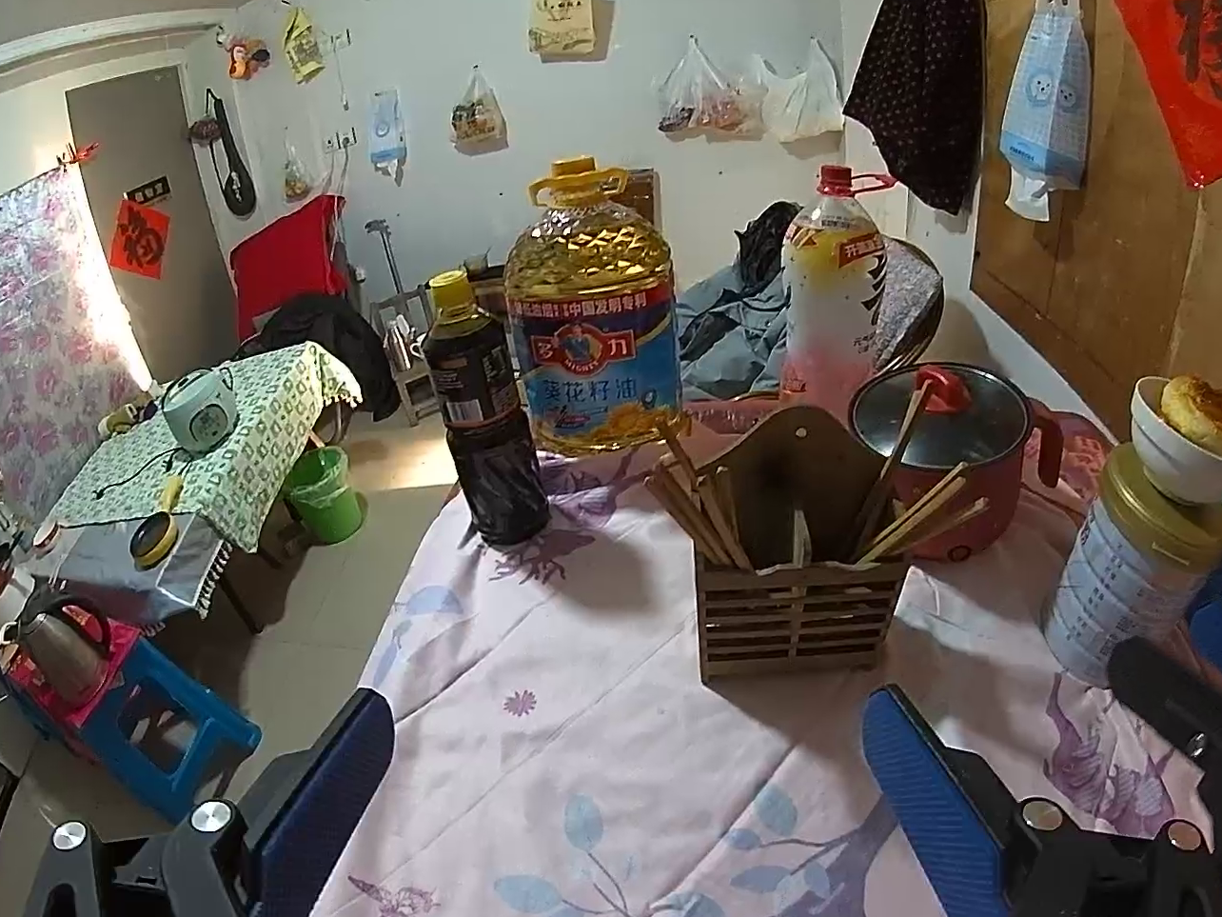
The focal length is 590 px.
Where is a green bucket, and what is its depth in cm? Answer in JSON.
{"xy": [318, 488], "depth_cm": 163.8}
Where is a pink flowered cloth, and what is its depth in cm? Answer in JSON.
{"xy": [624, 888], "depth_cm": 32.6}
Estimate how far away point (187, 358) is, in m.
2.09
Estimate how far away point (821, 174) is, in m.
0.46
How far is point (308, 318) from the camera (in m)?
2.03
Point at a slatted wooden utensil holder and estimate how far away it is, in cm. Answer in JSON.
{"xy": [825, 613], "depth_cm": 38.6}
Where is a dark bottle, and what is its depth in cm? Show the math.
Pixel: (492, 450)
Opposite edges: (443, 418), (519, 398)
Span in pixels = √((519 - 443)² + (418 - 398)²) = 79 px
True span ≈ 7.0 cm
Depth = focal length · true span / span in pixels = 590 · 7.0 / 79 = 52.3 cm
